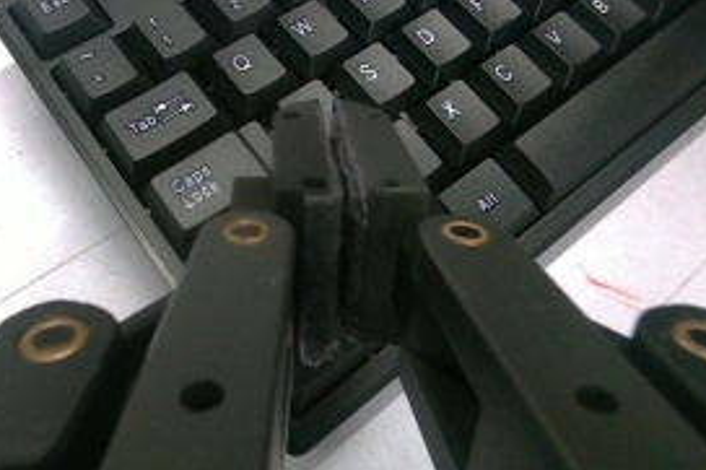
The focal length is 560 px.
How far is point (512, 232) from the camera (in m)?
0.120
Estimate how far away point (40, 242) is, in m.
0.131
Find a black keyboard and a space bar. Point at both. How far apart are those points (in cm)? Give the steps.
Black keyboard: at (546, 22), depth ≈ 14.3 cm
Space bar: at (567, 146), depth ≈ 12.9 cm
Difference in the image plane ≈ 3.3 cm
Depth difference = 14.3 - 12.9 = 1.4 cm
Straight-line distance = √(difference in the image plane² + depth difference²) = √(3.3² + 1.4²) = 3.6 cm
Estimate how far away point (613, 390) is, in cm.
5.3
